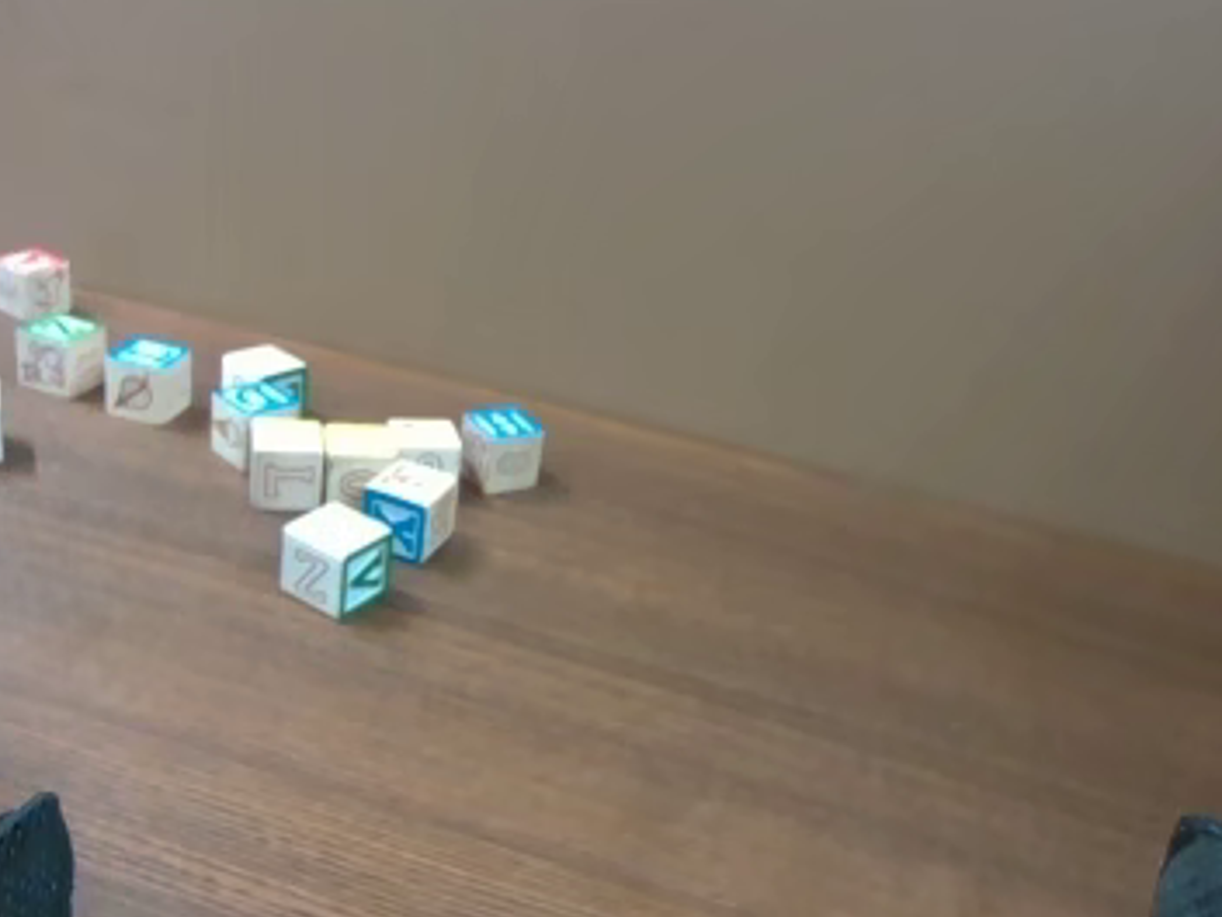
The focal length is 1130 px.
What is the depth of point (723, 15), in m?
0.557
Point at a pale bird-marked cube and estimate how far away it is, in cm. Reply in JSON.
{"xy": [335, 560], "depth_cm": 41.9}
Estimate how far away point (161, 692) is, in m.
0.376
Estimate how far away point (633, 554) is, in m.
0.515
